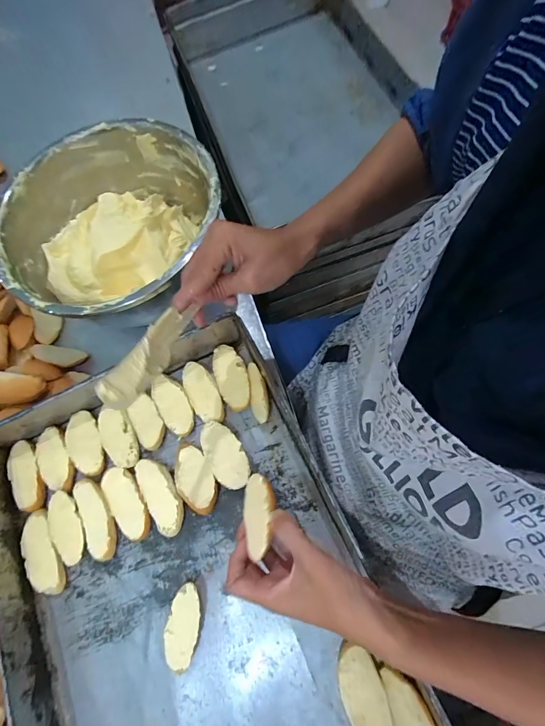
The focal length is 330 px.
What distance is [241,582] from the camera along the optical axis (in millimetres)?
286

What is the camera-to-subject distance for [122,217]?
0.43 meters

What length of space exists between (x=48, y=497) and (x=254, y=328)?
1.115ft

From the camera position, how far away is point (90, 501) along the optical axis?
37.5 centimetres

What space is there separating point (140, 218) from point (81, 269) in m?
0.10

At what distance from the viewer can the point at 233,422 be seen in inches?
16.58

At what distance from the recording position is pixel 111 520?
366 millimetres

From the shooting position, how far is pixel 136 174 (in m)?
0.51

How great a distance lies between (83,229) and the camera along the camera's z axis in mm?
446

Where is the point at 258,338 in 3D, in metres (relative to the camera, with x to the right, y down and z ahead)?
(-0.022, -0.030, 0.465)

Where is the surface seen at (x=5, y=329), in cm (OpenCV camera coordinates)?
(-37.2, -4.4, 44.1)

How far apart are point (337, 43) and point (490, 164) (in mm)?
942

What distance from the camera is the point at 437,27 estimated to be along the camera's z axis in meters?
2.12

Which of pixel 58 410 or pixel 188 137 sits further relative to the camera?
pixel 188 137

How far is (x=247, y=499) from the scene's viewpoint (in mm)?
331

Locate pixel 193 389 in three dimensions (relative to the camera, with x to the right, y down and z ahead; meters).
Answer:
(-0.105, 0.038, 0.428)

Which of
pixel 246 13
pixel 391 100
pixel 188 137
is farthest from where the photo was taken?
pixel 246 13

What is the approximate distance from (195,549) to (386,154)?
467mm

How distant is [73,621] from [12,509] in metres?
0.15

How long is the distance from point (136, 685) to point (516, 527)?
402 millimetres

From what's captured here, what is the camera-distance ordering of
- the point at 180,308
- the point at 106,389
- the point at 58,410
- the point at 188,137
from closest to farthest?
the point at 106,389 < the point at 180,308 < the point at 58,410 < the point at 188,137

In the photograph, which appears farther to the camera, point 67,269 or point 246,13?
point 246,13

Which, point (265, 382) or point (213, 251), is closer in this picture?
point (213, 251)
